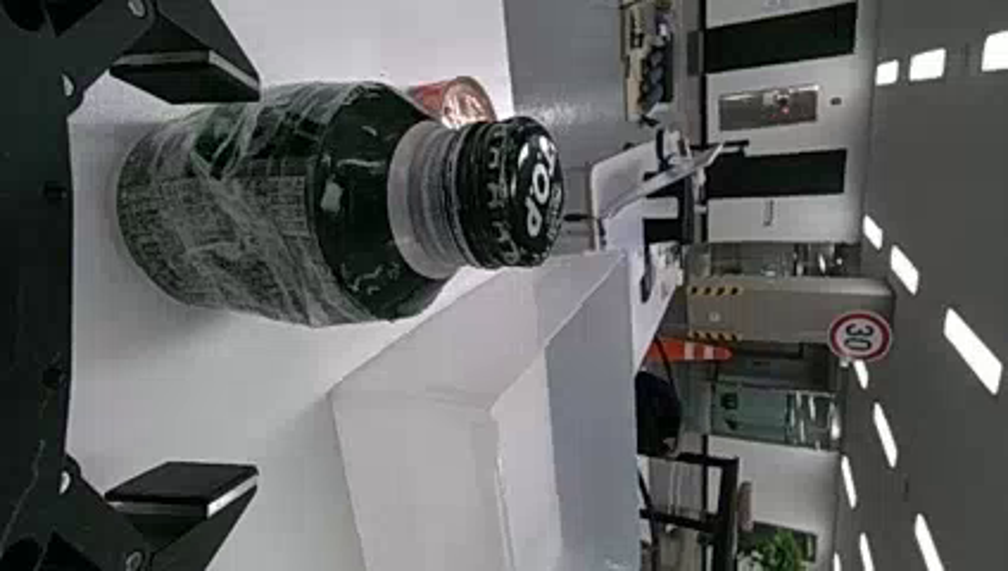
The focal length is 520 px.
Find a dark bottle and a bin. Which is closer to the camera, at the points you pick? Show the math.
Dark bottle: at (274, 203), depth ~ 12.7 cm
Bin: at (417, 417), depth ~ 21.9 cm
Comparison: 12.7 < 21.9
Answer: dark bottle
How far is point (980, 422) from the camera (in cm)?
434.5
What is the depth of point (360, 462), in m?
0.245
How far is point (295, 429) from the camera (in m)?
0.226
